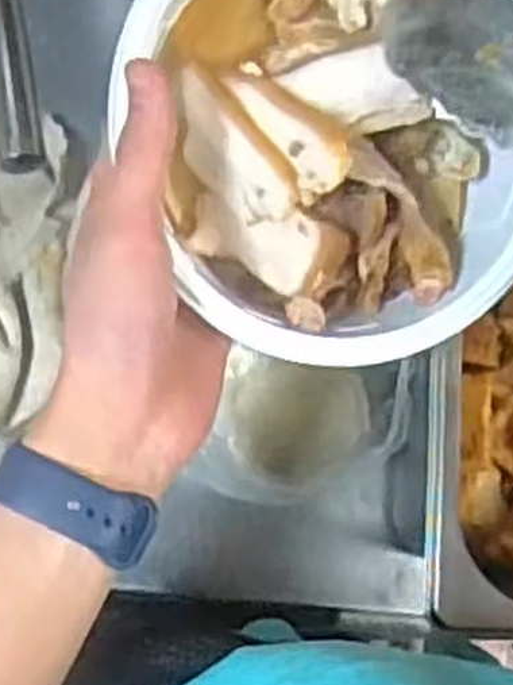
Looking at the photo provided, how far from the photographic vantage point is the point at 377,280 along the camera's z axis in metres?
0.43

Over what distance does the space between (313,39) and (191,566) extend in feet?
1.04

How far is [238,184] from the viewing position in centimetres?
40.6

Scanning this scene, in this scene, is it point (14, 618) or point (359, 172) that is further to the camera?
point (359, 172)

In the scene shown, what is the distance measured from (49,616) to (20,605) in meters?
0.01

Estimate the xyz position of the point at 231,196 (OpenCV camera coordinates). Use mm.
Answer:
(-10, -54, 410)

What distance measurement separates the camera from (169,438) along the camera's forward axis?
38.4 centimetres

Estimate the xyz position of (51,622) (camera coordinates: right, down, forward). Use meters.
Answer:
(-0.069, 0.095, 0.357)

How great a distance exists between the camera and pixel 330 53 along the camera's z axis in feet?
1.34

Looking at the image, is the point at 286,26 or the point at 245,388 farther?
the point at 245,388

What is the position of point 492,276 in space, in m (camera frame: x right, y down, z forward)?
(0.090, -0.025, 0.419)

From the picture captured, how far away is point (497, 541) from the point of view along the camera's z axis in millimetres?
588

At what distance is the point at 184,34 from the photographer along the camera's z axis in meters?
0.42

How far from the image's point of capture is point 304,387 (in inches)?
22.06

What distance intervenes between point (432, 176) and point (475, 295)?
0.183 ft

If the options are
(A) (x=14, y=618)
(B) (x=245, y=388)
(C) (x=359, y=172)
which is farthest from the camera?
(B) (x=245, y=388)

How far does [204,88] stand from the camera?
0.41m

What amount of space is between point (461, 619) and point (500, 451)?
0.14 meters

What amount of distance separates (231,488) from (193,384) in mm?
200

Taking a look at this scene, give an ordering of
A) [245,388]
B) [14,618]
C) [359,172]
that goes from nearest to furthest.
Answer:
[14,618] < [359,172] < [245,388]

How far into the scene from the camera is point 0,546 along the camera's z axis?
356 millimetres

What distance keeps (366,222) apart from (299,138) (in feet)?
0.16

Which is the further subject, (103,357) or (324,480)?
(324,480)
